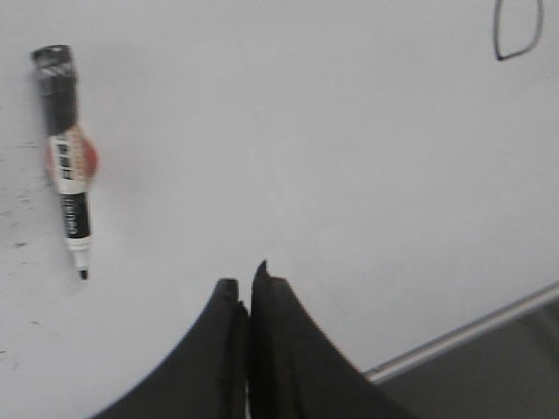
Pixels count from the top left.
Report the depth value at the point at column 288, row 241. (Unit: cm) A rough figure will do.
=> roughly 40 cm
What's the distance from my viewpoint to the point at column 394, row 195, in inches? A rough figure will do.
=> roughly 17 in
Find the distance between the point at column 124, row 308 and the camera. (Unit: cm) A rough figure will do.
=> roughly 37 cm
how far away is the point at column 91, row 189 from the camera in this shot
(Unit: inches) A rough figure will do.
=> roughly 13 in
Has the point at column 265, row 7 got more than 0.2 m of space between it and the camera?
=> yes
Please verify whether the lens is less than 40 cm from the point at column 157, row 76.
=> yes
